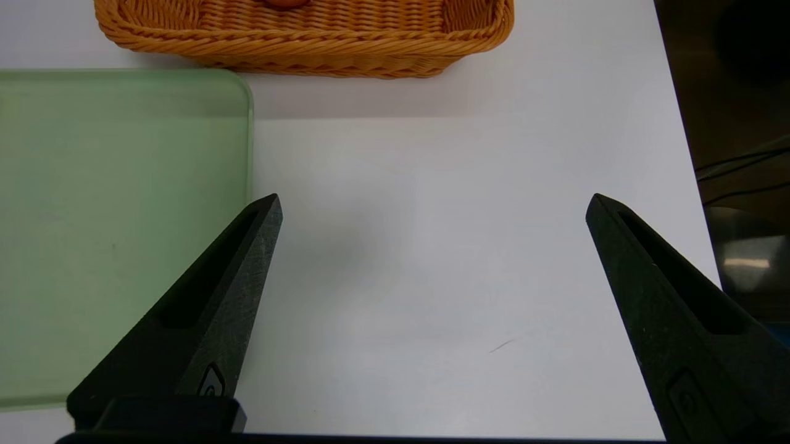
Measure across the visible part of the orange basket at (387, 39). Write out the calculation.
True size: about 28.0 cm
Edge pixels: (110, 39), (505, 39)
Size in pixels = 505 - 110 = 395 px
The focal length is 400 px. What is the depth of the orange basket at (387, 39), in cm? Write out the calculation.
Depth = focal length * true size / size in pixels = 400 * 28.0 / 395 = 28.4 cm
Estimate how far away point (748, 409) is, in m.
0.061
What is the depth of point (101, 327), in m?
0.304
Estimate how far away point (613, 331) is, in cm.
33.7
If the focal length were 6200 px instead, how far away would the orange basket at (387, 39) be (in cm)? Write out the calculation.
Depth = focal length * true size / size in pixels = 6200 * 28.0 / 395 = 439.5 cm
